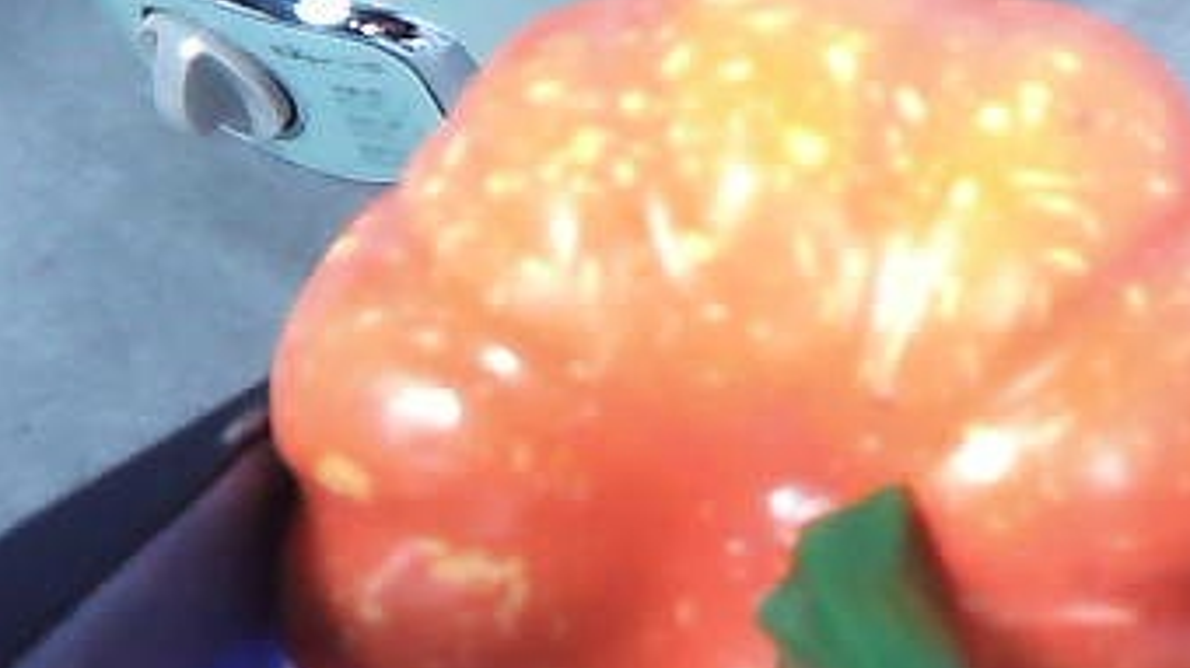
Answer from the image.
> Hey, how wide's the knob? Use cm. Digits only.
4
> Between the knob and the green stem, which is nearer the lens?
green stem
